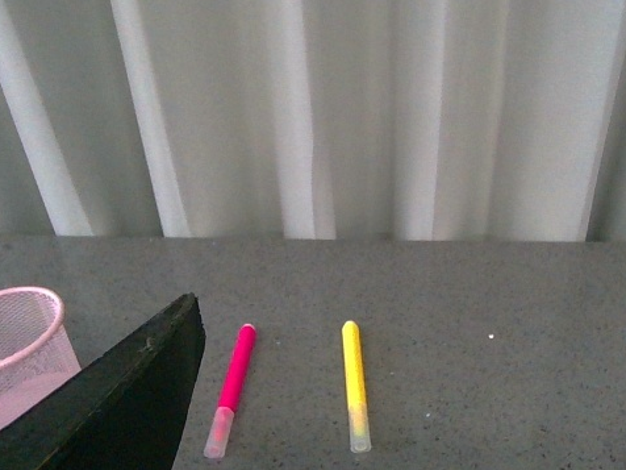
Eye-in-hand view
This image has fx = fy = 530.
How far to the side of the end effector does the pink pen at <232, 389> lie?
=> 0.120 m left
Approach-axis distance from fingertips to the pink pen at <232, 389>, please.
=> 0.219 m
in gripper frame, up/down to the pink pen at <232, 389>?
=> 0.288 m down
